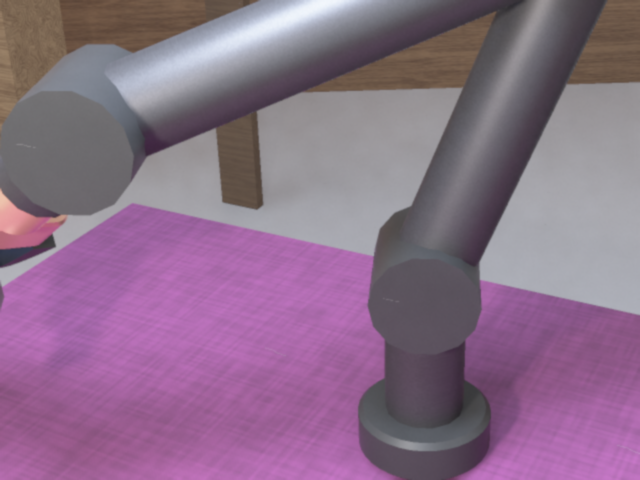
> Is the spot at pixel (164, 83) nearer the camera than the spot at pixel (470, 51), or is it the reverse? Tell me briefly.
I'd say the spot at pixel (164, 83).
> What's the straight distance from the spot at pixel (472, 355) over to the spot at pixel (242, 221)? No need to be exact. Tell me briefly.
It's about 2.17 meters.
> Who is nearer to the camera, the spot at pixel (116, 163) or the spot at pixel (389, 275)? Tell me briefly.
It's the spot at pixel (116, 163).
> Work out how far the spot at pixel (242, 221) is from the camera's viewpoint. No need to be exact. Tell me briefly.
It's roughly 3.06 meters from the lens.
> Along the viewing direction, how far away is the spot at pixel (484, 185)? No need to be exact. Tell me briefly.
It's about 0.68 meters away.
